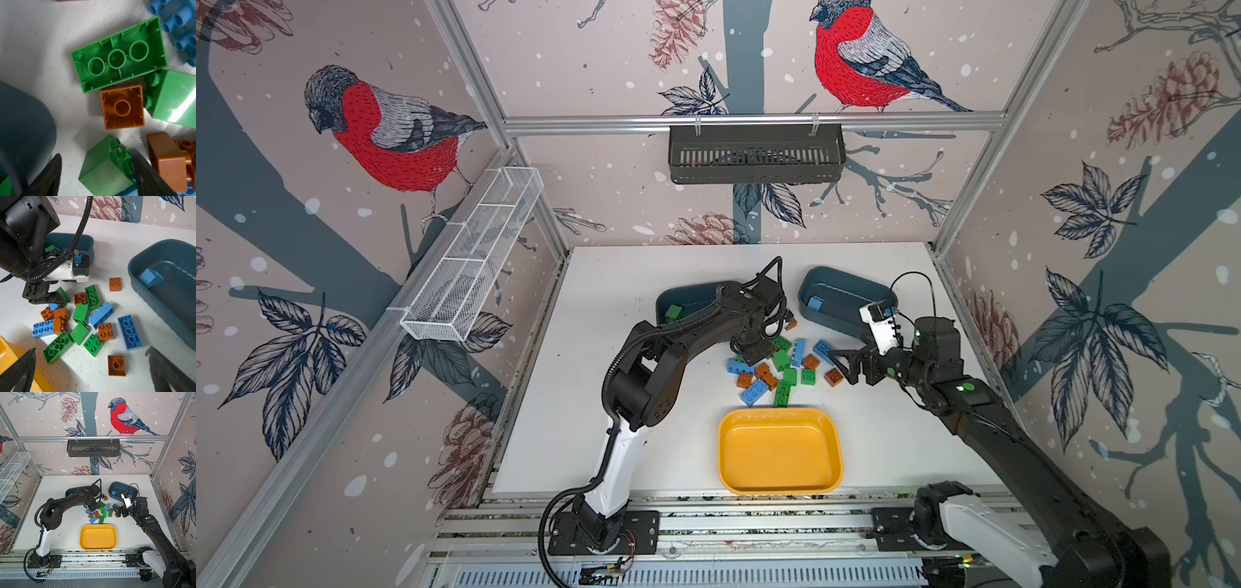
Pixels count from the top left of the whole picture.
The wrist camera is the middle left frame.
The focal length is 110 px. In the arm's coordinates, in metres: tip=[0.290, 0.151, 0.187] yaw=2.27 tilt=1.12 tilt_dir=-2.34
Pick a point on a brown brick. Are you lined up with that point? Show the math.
Brown brick: at (116, 365)
Where the gripper would land if it went straight down: (109, 368)
Gap right in the image ~ 0.014 m
Gap up in the image ~ 0.004 m
Image right, in the arm's axes = (cos(yaw), sin(yaw)) = (cos(2.27), sin(2.27)) = (-0.644, 0.765)
Image up, in the arm's axes = (-sin(yaw), cos(yaw)) = (-0.765, -0.644)
Move = gap right * image right + gap up * image up = 0.014 * (-0.644, 0.765) + 0.004 * (-0.765, -0.644) = (-0.012, 0.008) m
New position = tip + move = (0.290, 0.151) + (-0.012, 0.008) = (0.278, 0.159) m
Distance to move = sqrt((-0.012)**2 + 0.008**2) = 0.014 m
Lined up (within 0.02 m)? 0.014 < 0.02, so yes
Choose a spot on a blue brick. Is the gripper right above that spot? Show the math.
Blue brick: at (151, 277)
Where the gripper would land if it went straight down: (109, 368)
Gap right in the image ~ 0.122 m
Gap up in the image ~ 0.172 m
Image right, in the arm's axes = (cos(yaw), sin(yaw)) = (cos(2.27), sin(2.27)) = (-0.644, 0.765)
Image up, in the arm's axes = (-sin(yaw), cos(yaw)) = (-0.765, -0.644)
Move = gap right * image right + gap up * image up = 0.122 * (-0.644, 0.765) + 0.172 * (-0.765, -0.644) = (-0.210, -0.017) m
New position = tip + move = (0.290, 0.151) + (-0.210, -0.017) = (0.080, 0.134) m
Distance to move = sqrt((-0.210)**2 + (-0.017)**2) = 0.211 m
Lined up (within 0.02 m)? 0.211 >= 0.02, so no
